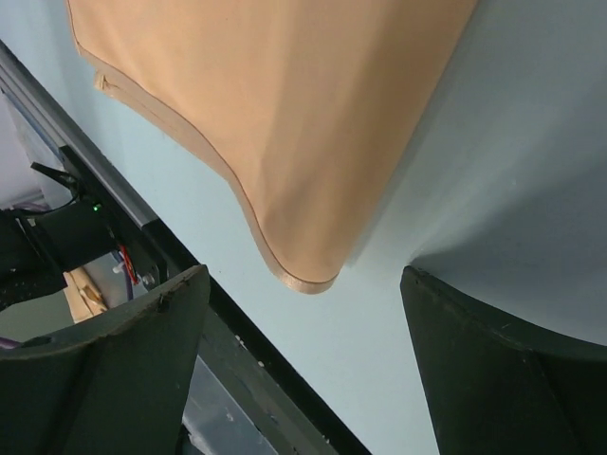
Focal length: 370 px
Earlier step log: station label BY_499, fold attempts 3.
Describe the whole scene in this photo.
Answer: Two dark gripper fingers reach in from the bottom of the view over a pale surface. A smooth, folded piece of soft-looking material lies ahead of them. On the left, past the dark edge of the surface, there is a black device with some wires near it.
the depth at the surface at (x=229, y=36)? (in m) Reply in plain English.
Answer: Approximately 0.163 meters.
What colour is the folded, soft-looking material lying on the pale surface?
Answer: Peach or light orange
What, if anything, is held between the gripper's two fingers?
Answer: The gripper isn't holding anything; its fingers are apart.
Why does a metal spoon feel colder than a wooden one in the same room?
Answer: Metal conducts heat away from your hand faster than wood does.
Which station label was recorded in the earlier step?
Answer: BY_499
farther from camera: the napkin at (x=285, y=114) or the spot at (x=142, y=227)? Reply in plain English.
Answer: The spot at (x=142, y=227) sits farther back.
